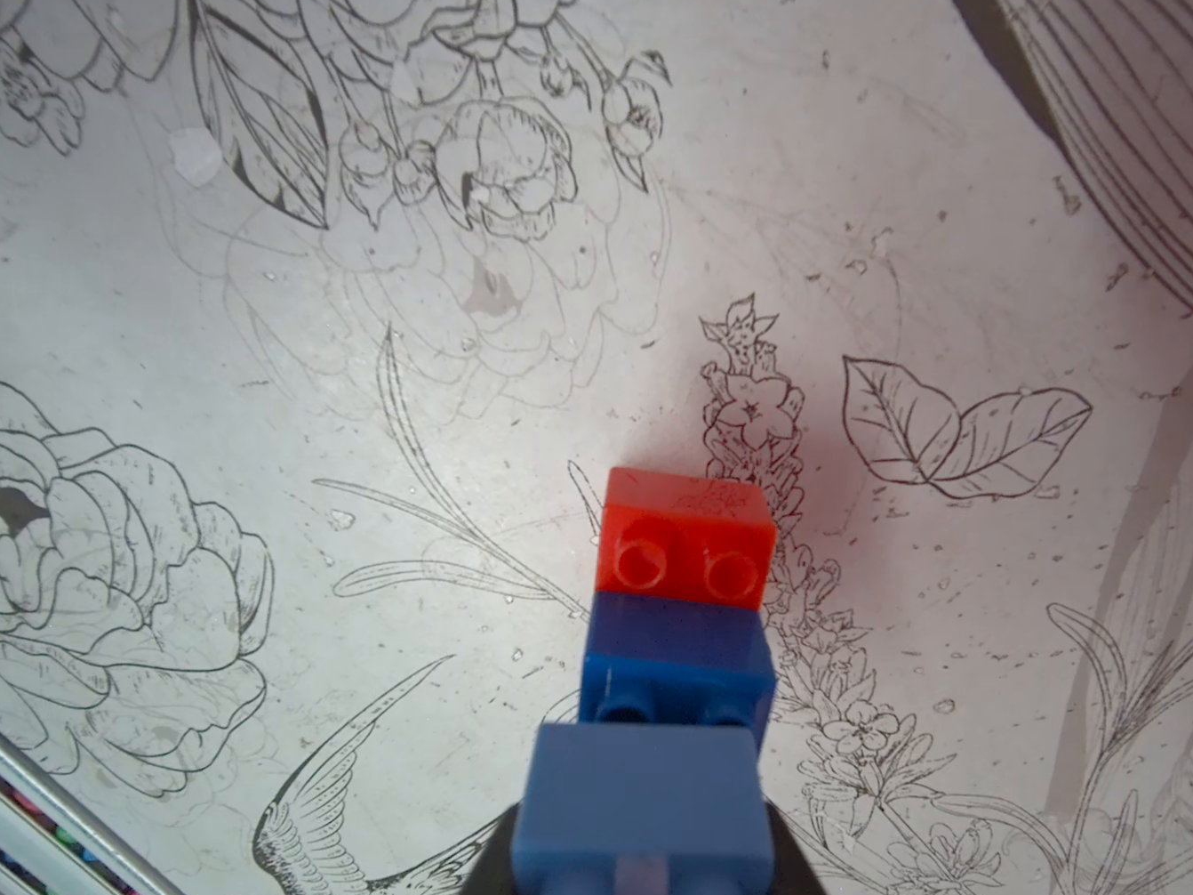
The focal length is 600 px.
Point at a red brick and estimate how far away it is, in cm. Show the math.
Location: (687, 537)
Opposite edges: (601, 528), (772, 549)
Span in the image = √((772 - 601)² + (549 - 528)²) = 172 px
Real span ≈ 3.1 cm
Depth = focal length × real span / span in the image = 600 × 3.1 / 172 = 10.8 cm
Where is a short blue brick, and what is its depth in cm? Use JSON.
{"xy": [640, 809], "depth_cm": 7.6}
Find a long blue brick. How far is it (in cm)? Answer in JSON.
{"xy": [679, 666], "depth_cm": 9.7}
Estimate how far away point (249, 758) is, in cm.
20.7
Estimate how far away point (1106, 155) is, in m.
0.135
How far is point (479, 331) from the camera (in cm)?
15.2
